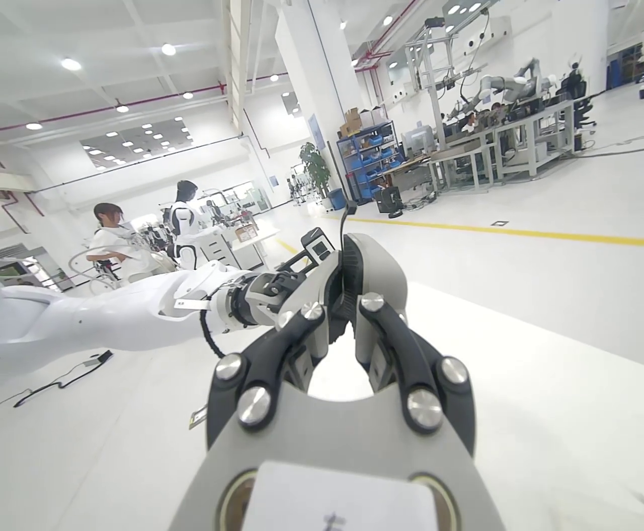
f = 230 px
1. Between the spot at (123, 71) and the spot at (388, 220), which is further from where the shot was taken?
The spot at (123, 71)
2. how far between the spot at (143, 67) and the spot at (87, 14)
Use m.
1.35m
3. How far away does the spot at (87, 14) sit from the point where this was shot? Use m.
3.33m
